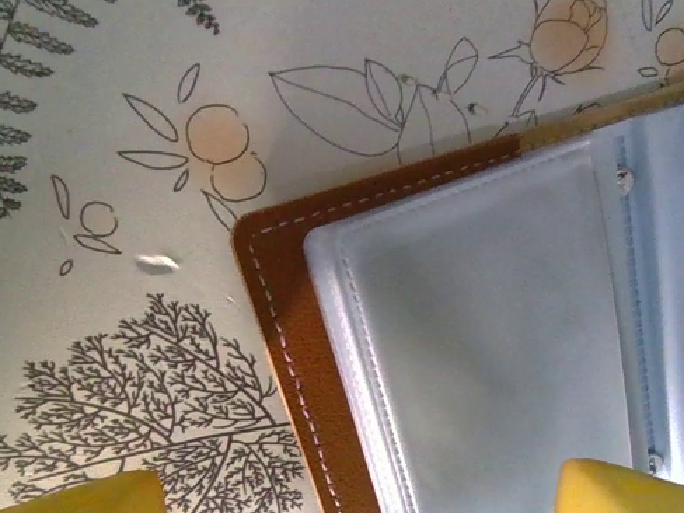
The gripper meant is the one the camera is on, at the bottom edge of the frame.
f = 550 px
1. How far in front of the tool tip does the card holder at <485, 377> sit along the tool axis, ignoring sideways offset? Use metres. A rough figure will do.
0.02 metres
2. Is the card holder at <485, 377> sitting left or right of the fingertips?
right
